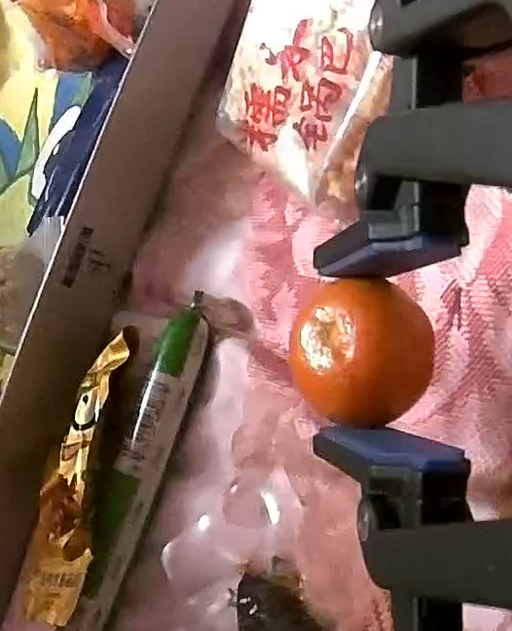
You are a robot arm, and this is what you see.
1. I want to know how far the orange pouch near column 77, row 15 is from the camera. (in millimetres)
307 mm
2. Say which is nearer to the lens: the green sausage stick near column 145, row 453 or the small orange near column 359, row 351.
the small orange
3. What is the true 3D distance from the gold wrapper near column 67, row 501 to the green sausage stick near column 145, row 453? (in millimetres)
37 mm
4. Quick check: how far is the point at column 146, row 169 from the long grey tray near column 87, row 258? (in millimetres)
44 mm
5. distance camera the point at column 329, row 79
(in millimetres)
211 mm
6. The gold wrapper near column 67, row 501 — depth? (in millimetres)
245 mm
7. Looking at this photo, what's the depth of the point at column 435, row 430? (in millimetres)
185 mm
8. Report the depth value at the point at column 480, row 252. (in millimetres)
192 mm
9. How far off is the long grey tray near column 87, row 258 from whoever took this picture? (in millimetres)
274 mm
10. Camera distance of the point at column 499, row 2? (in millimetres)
70 mm
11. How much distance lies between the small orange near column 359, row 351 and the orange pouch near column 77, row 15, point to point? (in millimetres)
244 mm
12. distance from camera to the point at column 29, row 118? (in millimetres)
420 mm
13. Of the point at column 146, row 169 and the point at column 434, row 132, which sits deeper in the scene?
the point at column 146, row 169
